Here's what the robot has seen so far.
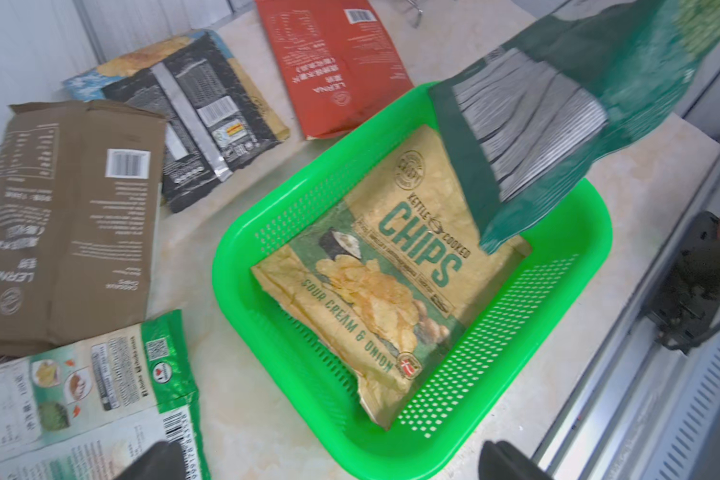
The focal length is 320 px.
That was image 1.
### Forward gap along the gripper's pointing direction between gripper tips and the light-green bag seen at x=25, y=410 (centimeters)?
~14.3cm

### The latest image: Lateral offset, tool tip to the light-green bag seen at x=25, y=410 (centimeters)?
left: 27.0cm

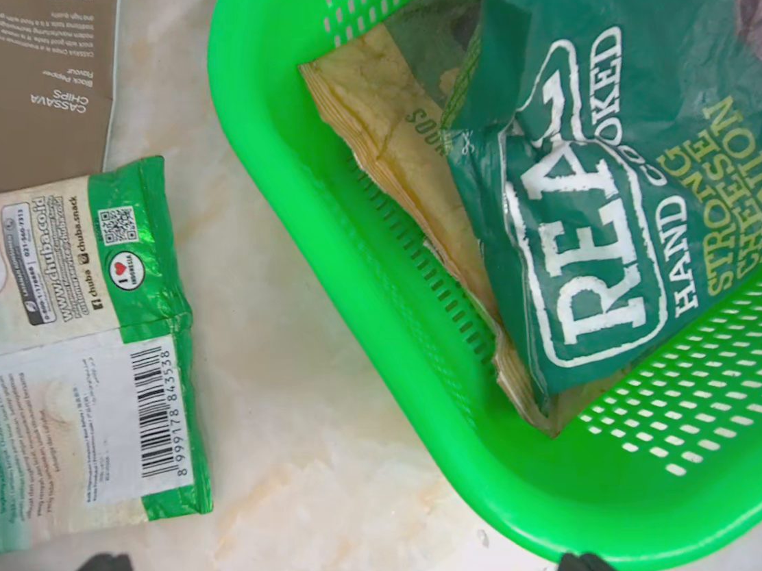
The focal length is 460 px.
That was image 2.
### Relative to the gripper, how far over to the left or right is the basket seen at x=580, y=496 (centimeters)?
right: 8.8cm

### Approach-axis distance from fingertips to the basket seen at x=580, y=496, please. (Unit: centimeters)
~5.1cm

